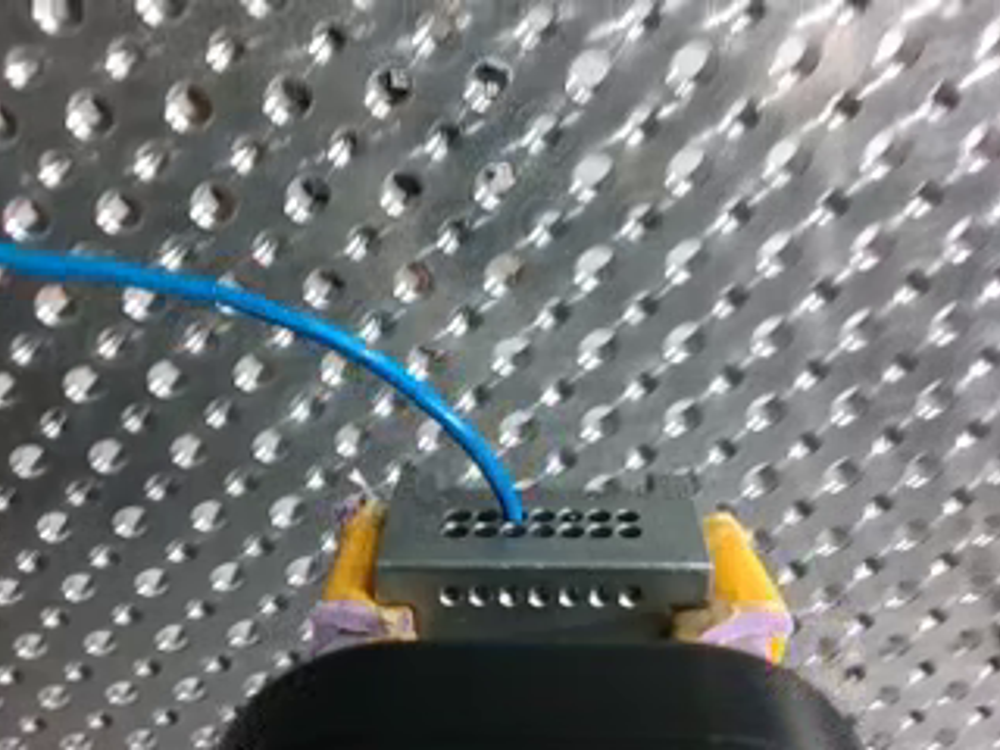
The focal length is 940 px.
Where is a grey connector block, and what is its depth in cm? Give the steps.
Position in the image: (585, 573)
Edges: (380, 555), (711, 562)
Apparent span = √((711 - 380)² + (562 - 555)²) = 331 px
Physical span ≈ 4.6 cm
Distance from the camera = focal length × physical span / apparent span = 940 × 4.6 / 331 = 13.1 cm
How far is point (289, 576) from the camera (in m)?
0.25
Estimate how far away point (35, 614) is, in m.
0.26
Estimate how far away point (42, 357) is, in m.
0.22
